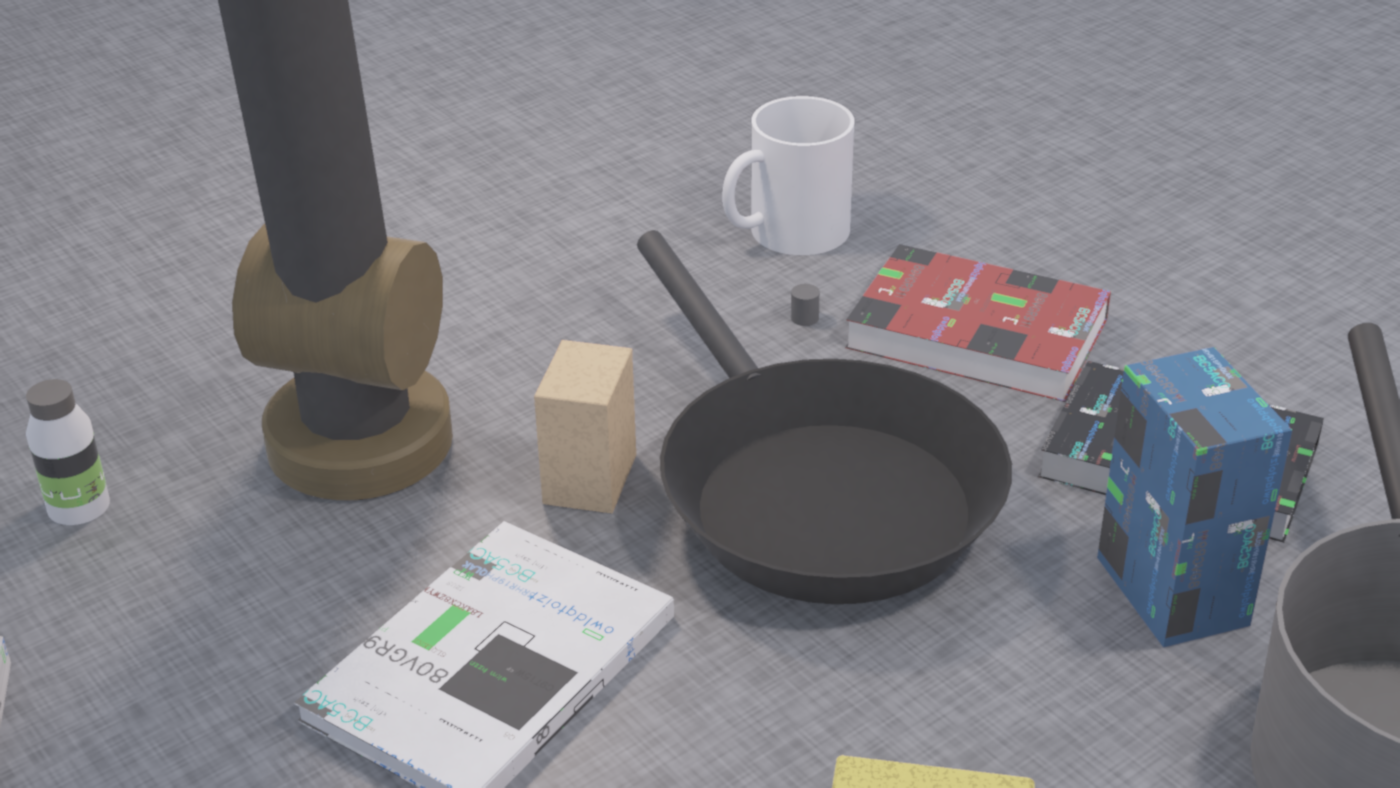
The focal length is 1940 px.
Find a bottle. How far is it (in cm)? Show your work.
Position in the image: (65, 454)
Opposite edges: (45, 380), (83, 522)
Apparent size = √((83 - 45)² + (522 - 380)²) = 147 px
True size ≈ 10.5 cm
Distance from the camera = focal length × true size / apparent size = 1940 × 10.5 / 147 = 138.6 cm
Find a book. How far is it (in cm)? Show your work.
Position in the image: (979, 321)
Opposite edges: (864, 295), (1092, 347)
Apparent size = √((1092 - 864)² + (347 - 295)²) = 234 px
True size ≈ 18.0 cm
Distance from the camera = focal length × true size / apparent size = 1940 × 18.0 / 234 = 149.2 cm
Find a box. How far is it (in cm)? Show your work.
Position in the image: (586, 426)
Opposite edges: (582, 343), (588, 509)
Apparent size = √((588 - 582)² + (509 - 343)²) = 166 px
True size ≈ 11.5 cm
Distance from the camera = focal length × true size / apparent size = 1940 × 11.5 / 166 = 134.4 cm
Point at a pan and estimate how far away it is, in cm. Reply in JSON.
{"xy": [825, 465], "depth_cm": 138.3}
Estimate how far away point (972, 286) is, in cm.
152.6
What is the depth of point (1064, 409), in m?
1.398
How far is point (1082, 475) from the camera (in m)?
1.360
